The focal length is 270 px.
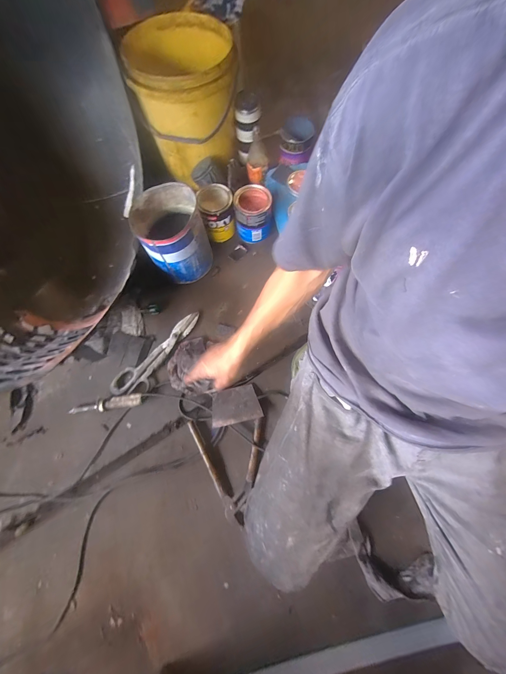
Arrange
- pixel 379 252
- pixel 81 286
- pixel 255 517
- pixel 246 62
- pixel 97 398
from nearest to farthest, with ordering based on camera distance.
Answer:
pixel 379 252, pixel 255 517, pixel 97 398, pixel 81 286, pixel 246 62

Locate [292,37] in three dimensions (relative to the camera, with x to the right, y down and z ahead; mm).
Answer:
(184, -1406, 1270)

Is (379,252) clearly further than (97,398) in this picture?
No

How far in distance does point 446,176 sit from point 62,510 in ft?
2.761

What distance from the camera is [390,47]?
0.476 feet

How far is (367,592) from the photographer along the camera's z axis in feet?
1.740

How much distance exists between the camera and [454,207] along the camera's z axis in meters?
0.165

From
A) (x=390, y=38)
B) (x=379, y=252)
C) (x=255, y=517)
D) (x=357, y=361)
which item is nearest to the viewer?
(x=390, y=38)

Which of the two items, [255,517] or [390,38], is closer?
[390,38]

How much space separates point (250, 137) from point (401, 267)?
814 millimetres

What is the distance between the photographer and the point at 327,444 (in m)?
0.396

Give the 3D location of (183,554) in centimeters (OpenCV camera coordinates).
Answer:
(-15.2, 47.2, 57.8)

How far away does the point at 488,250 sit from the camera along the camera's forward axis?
0.563 ft

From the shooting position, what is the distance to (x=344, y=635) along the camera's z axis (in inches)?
20.39

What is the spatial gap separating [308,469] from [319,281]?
28.8 cm

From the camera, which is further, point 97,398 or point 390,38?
point 97,398

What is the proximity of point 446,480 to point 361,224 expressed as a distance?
1.342ft

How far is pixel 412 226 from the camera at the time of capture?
0.623ft

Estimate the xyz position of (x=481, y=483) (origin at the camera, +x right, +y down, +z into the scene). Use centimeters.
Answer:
(32.0, 20.6, 37.5)

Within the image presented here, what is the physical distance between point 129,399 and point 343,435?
0.498 meters

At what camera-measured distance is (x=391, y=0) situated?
4.249 ft

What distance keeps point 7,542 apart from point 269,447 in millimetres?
649

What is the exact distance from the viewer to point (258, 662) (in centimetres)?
50.2
